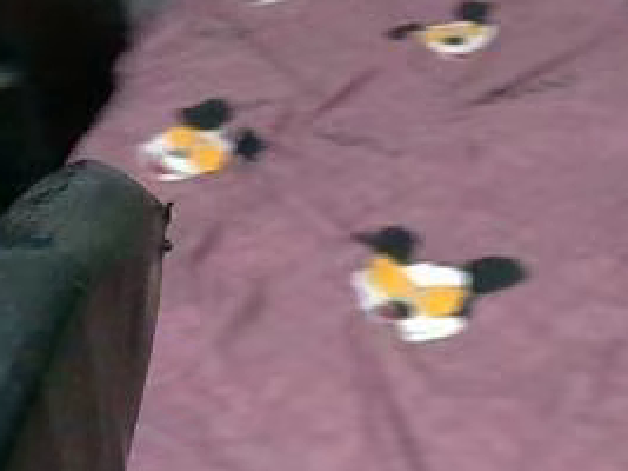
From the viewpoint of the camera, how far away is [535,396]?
2.012ft

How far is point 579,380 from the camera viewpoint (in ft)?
2.031

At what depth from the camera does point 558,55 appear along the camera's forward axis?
99.8cm

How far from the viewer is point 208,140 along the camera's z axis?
95.5cm

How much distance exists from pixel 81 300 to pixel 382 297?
65.1 centimetres

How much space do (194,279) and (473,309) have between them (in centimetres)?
22.4

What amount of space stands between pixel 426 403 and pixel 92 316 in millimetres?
561

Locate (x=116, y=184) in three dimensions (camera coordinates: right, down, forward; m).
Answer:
(-0.019, -0.005, 0.094)

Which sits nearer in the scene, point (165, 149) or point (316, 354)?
point (316, 354)

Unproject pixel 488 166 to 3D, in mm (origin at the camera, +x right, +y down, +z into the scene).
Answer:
(155, -63, 850)

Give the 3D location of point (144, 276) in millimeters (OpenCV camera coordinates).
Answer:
(-16, 4, 94)

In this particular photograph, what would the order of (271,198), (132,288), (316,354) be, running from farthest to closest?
1. (271,198)
2. (316,354)
3. (132,288)

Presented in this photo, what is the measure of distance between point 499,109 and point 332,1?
35.9 cm

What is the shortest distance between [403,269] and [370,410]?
0.503 ft

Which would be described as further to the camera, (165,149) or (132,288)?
(165,149)

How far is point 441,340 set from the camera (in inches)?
26.44

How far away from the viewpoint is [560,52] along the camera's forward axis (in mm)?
1002

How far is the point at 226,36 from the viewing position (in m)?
1.149

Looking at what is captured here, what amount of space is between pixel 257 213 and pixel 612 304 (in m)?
0.314

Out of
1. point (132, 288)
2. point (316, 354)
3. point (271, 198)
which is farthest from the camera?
point (271, 198)

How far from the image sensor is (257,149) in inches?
36.86

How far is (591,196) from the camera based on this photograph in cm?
78.7
